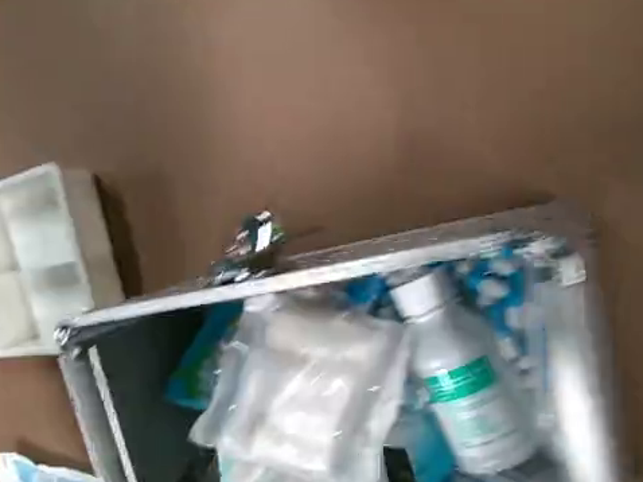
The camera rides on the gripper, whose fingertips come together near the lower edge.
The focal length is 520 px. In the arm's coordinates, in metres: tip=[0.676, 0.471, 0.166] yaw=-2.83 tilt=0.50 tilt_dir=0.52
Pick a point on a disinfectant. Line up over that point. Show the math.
Disinfectant: pixel (466, 391)
Where the gripper would land: (421, 354)
Offset right in the picture: about 0.023 m
Offset up in the picture: about -0.014 m
Picture right, in the arm's axes = (cos(yaw), sin(yaw)) = (cos(-2.83), sin(-2.83)) = (-0.952, -0.307)
Picture up, in the arm's axes = (-sin(yaw), cos(yaw)) = (0.307, -0.952)
Move = offset right * picture right + offset up * picture up = 0.023 * (-0.952, -0.307) + (-0.014) * (0.307, -0.952) = (-0.026, 0.006) m
New position = tip + move = (0.676, 0.471) + (-0.026, 0.006) = (0.650, 0.477) m
Length of the move = sqrt((-0.026)^2 + 0.006^2) = 0.027 m
Lined up to begin with (within 0.02 m)? 0.027 >= 0.02, so no
